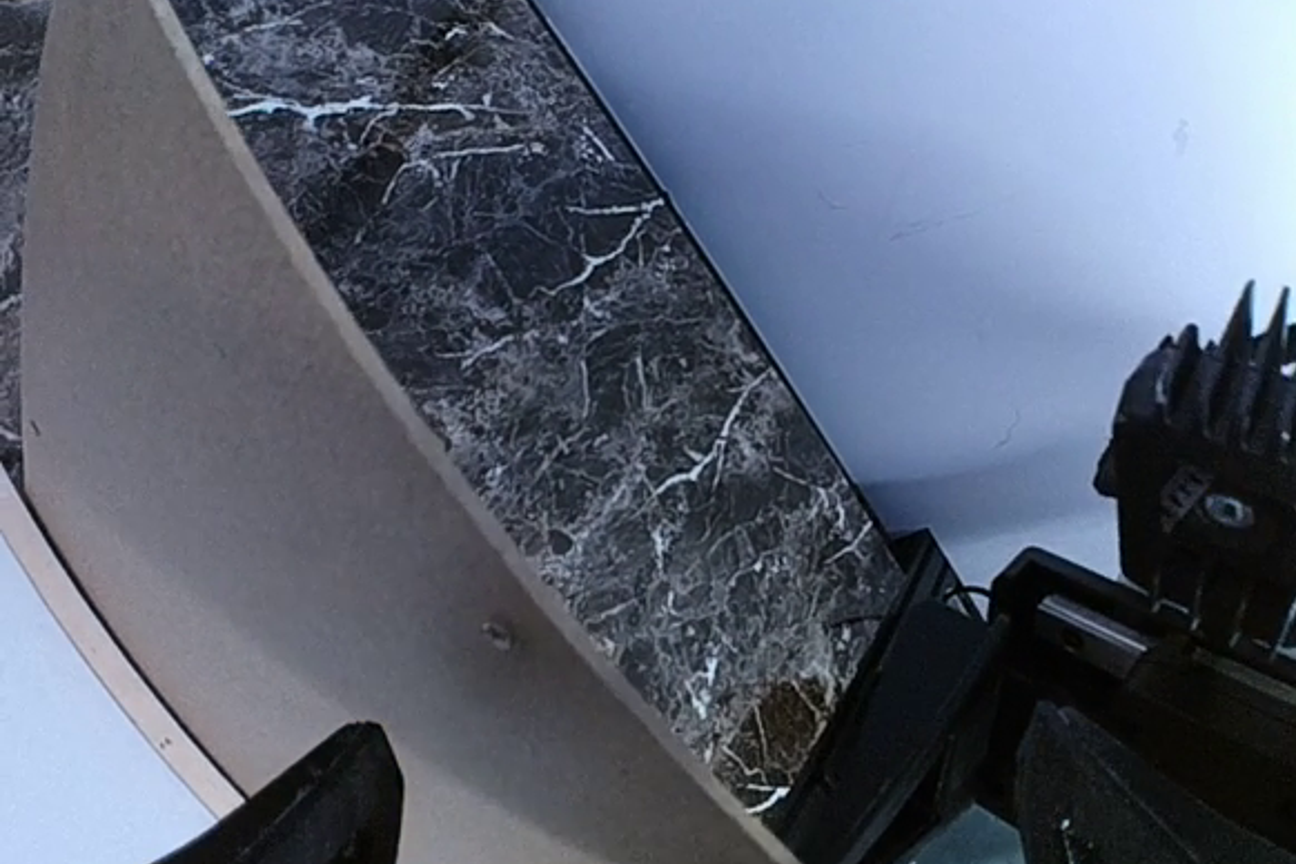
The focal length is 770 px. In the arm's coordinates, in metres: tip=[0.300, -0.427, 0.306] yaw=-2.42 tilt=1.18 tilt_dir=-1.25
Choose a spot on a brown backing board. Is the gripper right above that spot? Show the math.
Brown backing board: at (270, 528)
Going straight down, the gripper lands at: (460, 779)
Offset right in the image ≈ -0.050 m
Offset up in the image ≈ 0.039 m
Image right, in the arm's axes = (cos(yaw), sin(yaw)) = (cos(-2.42), sin(-2.42)) = (-0.751, -0.661)
Image up, in the arm's axes = (-sin(yaw), cos(yaw)) = (0.661, -0.751)
Move = offset right * image right + offset up * image up = -0.050 * (-0.751, -0.661) + 0.039 * (0.661, -0.751) = (0.063, 0.004) m
New position = tip + move = (0.300, -0.427) + (0.063, 0.004) = (0.363, -0.423) m
Length of the move = sqrt(0.063^2 + 0.004^2) = 0.063 m
Lined up (within 0.02 m)? 0.063 >= 0.02, so no
